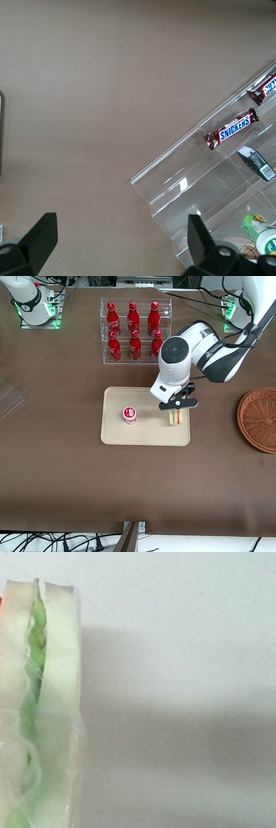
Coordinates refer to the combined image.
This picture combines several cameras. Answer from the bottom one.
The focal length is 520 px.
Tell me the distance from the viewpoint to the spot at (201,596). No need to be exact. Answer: 295 millimetres from the camera.
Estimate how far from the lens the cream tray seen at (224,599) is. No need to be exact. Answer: Around 296 millimetres.
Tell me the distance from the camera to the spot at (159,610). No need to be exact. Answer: It's roughly 293 millimetres from the lens.
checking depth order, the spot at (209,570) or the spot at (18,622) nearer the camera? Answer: Going with the spot at (18,622).
